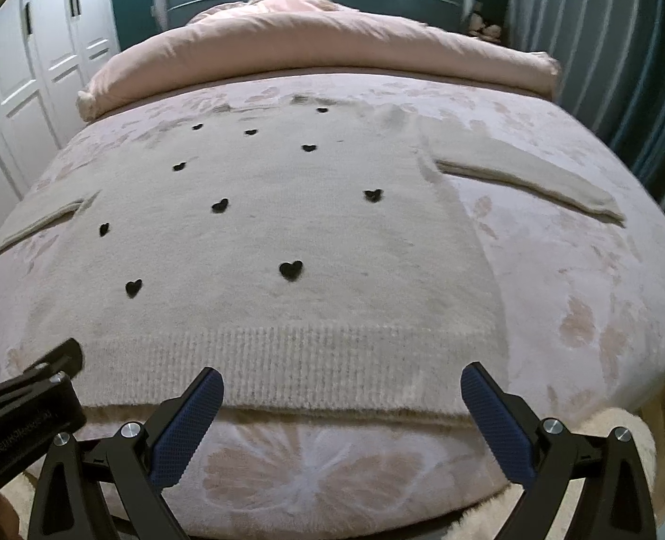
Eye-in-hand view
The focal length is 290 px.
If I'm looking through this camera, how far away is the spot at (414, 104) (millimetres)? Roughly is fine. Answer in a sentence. The depth at the spot at (414, 104) is 525mm.
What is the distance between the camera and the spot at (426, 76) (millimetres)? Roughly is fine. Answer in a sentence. The distance from the camera to the spot at (426, 76) is 702mm.
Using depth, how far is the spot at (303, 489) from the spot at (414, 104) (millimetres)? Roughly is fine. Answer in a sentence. The spot at (303, 489) and the spot at (414, 104) are 646mm apart.
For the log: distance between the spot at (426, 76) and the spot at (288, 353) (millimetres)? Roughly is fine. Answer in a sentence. The distance from the spot at (426, 76) to the spot at (288, 353) is 871mm.
